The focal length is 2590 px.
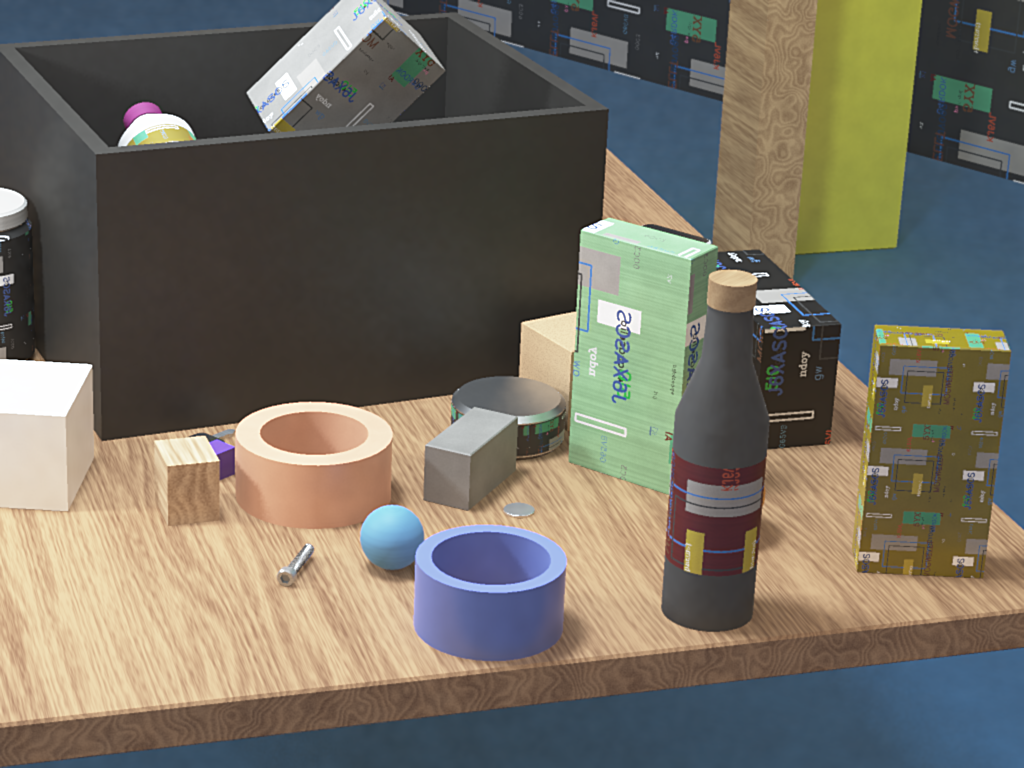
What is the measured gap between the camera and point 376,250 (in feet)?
6.342

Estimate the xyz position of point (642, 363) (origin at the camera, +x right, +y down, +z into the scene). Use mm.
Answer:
(92, -14, 1831)

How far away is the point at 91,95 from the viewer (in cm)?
210.1

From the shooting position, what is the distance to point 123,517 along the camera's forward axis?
70.17 inches

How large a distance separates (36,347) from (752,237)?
204.3 centimetres

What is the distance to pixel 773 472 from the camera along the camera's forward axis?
1897mm

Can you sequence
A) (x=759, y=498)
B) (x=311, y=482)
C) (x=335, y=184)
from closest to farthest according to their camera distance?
1. (x=759, y=498)
2. (x=311, y=482)
3. (x=335, y=184)

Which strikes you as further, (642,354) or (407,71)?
(407,71)

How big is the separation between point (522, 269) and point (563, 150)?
98 mm

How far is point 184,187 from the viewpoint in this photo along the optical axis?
185.1cm

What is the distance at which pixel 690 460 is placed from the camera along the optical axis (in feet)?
5.331

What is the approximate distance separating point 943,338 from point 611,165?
90.3 centimetres

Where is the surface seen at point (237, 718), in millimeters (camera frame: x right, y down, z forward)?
(-166, 202, 1564)

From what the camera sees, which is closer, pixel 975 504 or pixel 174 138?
pixel 975 504

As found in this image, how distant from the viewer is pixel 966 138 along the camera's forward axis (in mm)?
4613

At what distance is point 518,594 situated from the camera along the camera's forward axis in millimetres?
1600

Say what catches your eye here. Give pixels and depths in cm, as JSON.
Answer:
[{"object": "can", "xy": [522, 403], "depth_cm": 190.7}]

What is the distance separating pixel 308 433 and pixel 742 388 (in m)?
0.377
